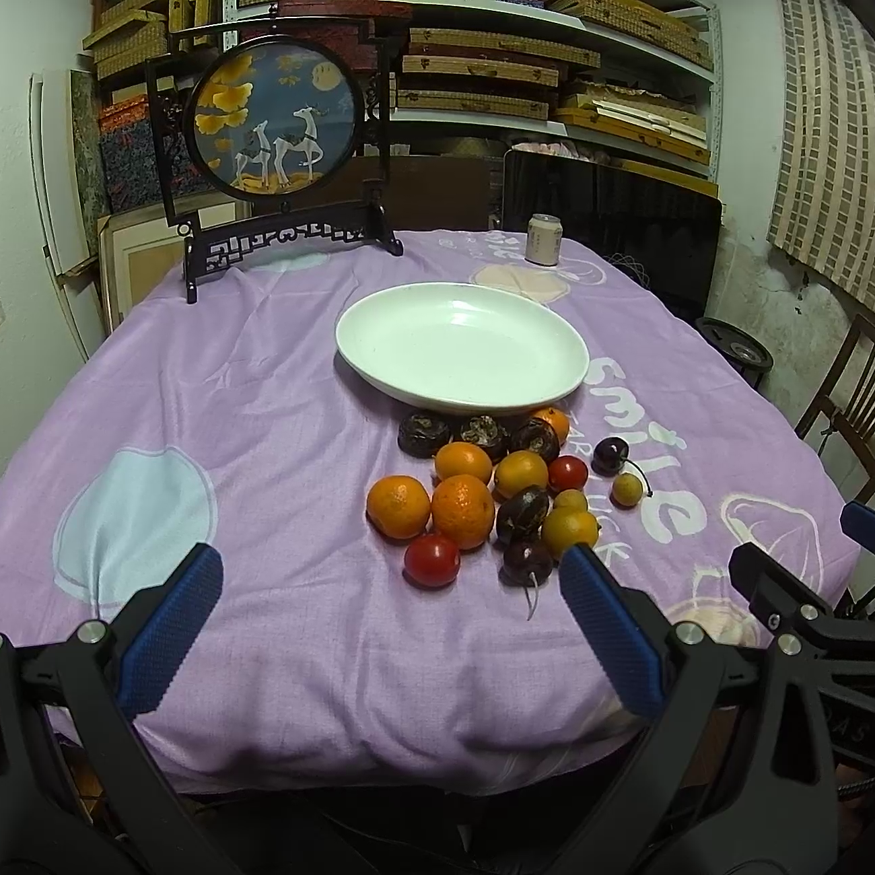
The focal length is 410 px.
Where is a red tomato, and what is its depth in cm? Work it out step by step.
Position in the image: (431, 557)
Endpoints: (404, 560), (460, 560)
Apparent size = 460 - 404 = 56 px
Physical size ~ 3.2 cm
Distance = focal length * physical size / apparent size = 410 * 3.2 / 56 = 23.4 cm
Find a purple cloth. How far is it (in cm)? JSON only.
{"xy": [219, 421], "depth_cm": 34.6}
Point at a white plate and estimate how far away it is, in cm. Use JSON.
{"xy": [454, 347], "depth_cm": 43.4}
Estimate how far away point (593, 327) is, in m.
0.490
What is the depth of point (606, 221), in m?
1.207
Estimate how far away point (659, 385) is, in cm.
39.2
